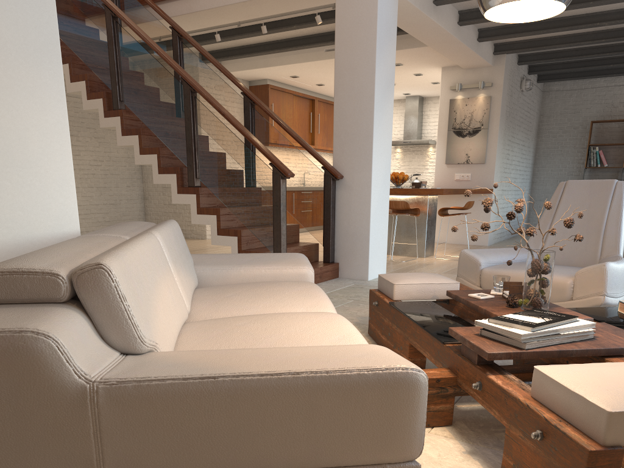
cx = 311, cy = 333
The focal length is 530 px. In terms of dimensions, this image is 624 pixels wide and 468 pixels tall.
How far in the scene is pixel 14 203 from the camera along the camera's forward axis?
2315 mm

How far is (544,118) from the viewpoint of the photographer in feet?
35.8

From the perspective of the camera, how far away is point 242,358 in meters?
1.38

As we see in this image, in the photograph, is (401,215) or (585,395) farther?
(401,215)

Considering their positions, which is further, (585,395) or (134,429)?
(585,395)

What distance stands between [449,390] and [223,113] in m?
3.70

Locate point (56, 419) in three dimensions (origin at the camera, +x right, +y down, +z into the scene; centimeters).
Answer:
(-56, 19, 116)

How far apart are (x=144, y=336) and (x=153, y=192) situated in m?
9.26

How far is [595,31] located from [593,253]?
5.56 meters

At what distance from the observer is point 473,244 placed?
8.97 metres

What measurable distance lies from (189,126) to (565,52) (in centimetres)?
665

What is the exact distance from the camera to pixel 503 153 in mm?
8798

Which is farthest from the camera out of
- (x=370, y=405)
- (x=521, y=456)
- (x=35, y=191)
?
(x=35, y=191)

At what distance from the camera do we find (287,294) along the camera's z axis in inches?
101

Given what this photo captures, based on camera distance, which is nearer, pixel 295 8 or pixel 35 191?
pixel 35 191

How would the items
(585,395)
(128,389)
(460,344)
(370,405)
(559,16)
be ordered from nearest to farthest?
(128,389) → (370,405) → (585,395) → (460,344) → (559,16)

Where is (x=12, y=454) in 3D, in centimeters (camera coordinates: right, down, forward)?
(-66, 27, 117)

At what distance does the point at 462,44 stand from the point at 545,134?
4.96 m

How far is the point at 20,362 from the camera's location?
3.68 feet

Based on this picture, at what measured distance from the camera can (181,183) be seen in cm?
524

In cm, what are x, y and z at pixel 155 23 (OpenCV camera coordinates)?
(-181, -357, 613)

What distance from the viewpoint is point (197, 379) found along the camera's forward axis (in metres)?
1.20

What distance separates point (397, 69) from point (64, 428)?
9076mm
